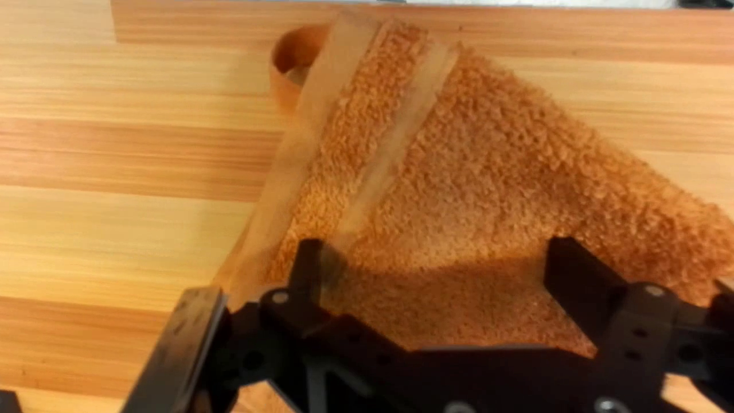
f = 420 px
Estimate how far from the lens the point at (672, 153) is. 14.9 cm
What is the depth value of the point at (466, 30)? 14.2 cm
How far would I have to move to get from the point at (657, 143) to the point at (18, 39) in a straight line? 24.1 cm
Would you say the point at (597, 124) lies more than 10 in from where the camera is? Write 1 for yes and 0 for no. 0
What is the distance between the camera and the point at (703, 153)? 14.7 cm
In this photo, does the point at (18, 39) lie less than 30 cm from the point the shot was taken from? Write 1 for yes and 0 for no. 1
